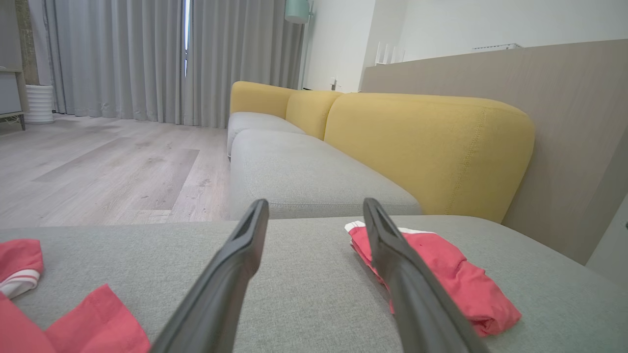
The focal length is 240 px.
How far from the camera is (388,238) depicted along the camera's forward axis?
3.37 inches

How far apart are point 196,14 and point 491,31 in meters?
3.162

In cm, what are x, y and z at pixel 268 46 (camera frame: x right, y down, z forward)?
(-61.9, -190.9, 321.6)

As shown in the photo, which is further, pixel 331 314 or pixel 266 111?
pixel 266 111

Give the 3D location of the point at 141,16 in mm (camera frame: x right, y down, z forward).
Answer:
(-2018, -2004, 2682)

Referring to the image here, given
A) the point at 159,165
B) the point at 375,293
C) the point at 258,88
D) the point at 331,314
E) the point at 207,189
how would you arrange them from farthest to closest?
the point at 258,88 → the point at 159,165 → the point at 207,189 → the point at 375,293 → the point at 331,314

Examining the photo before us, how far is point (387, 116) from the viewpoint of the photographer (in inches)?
41.09

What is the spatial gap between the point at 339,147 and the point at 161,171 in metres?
1.157

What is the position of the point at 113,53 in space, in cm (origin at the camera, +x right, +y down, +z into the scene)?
(-237.0, -158.9, 272.2)

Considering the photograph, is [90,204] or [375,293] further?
[90,204]

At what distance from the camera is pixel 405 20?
1773mm

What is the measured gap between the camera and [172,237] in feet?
1.091

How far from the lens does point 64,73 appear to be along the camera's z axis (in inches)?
101.99

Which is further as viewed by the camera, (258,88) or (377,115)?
(258,88)

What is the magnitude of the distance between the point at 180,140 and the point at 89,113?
1.526m

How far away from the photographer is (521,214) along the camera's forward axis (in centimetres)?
81.5

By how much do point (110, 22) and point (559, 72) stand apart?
156.00 inches

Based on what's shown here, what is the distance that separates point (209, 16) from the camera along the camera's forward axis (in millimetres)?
2895

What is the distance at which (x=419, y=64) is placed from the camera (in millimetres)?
1293

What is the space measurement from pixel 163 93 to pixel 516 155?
362.0 centimetres

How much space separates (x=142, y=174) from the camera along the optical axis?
4.705 feet

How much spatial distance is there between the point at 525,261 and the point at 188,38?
372.9 centimetres

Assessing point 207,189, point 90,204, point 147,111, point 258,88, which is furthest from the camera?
point 147,111
